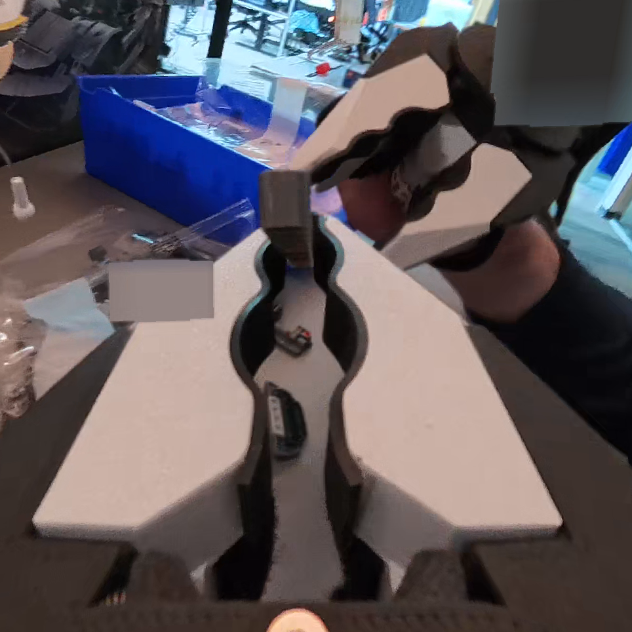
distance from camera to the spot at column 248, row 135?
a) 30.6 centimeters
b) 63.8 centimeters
b) 63.8 centimeters
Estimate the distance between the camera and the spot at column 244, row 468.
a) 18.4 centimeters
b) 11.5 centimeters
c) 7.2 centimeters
c) 7.2 centimeters
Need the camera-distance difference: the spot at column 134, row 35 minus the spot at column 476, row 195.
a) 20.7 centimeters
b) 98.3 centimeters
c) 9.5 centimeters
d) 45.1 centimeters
d) 45.1 centimeters
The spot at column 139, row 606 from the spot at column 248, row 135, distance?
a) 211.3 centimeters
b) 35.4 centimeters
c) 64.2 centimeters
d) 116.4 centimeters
c) 64.2 centimeters
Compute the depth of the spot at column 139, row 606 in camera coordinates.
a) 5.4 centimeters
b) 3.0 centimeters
a) 5.4 centimeters
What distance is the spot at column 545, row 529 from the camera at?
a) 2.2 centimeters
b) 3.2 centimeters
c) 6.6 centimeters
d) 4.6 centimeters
c) 6.6 centimeters
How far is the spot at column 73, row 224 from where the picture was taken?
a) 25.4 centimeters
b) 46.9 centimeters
b) 46.9 centimeters
